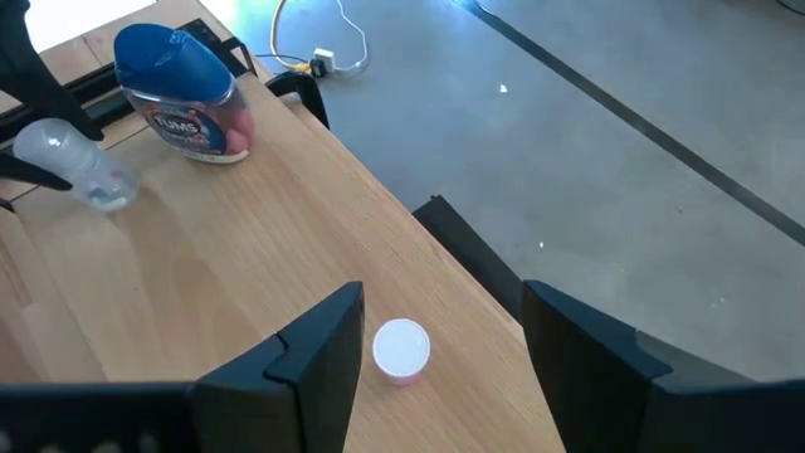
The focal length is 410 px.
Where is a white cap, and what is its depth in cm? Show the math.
Pixel: (400, 345)
Endpoints: (381, 370), (423, 328)
Span in the image = √((423 − 381)² + (370 − 328)²) = 59 px
Actual span ≈ 2.6 cm
Distance from the camera = focal length × actual span ÷ span in the image = 410 × 2.6 ÷ 59 = 18.1 cm
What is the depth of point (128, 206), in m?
0.282
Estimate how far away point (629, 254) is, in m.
1.347
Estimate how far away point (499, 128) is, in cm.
158.5
